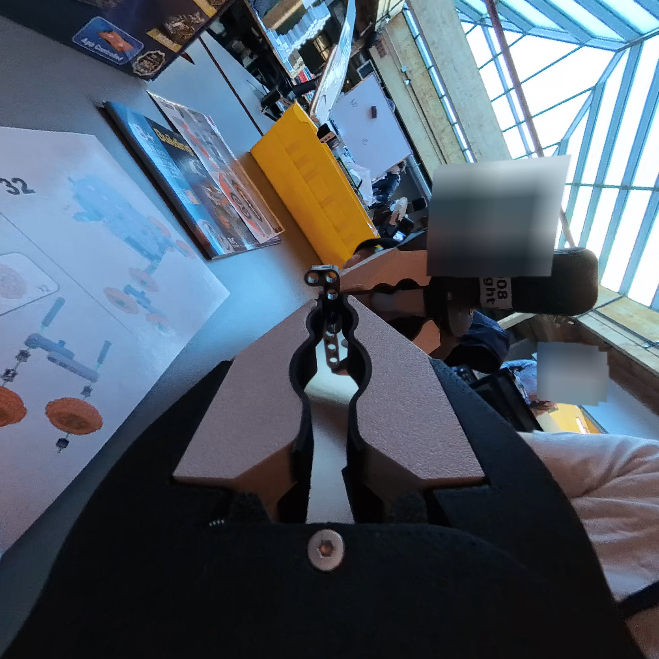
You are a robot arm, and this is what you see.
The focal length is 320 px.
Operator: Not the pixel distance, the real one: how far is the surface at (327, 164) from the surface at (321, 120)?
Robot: 36.8 inches
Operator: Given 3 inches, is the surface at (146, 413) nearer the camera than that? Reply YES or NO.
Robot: NO
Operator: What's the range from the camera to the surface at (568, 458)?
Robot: 15.0 inches
